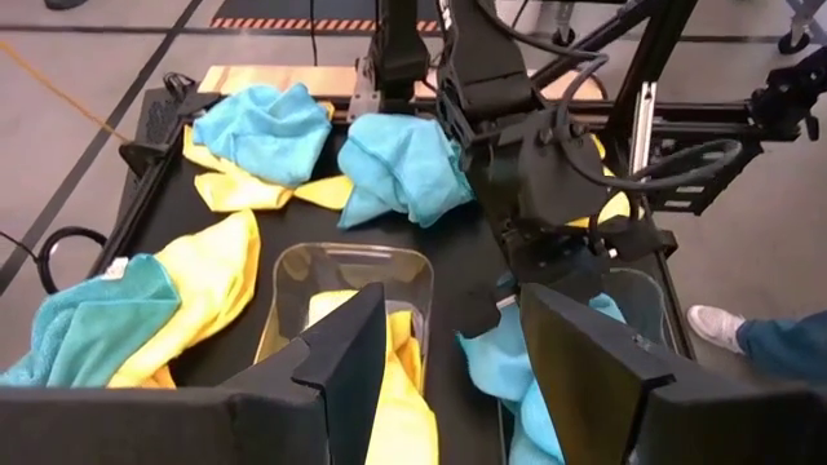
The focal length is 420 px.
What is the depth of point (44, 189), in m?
1.773
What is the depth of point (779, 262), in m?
1.474
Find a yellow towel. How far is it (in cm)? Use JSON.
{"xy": [208, 258], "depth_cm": 54.9}
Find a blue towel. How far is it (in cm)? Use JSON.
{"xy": [265, 128], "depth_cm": 62.3}
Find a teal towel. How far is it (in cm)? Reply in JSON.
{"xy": [397, 154], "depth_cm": 56.2}
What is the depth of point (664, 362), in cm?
6.5
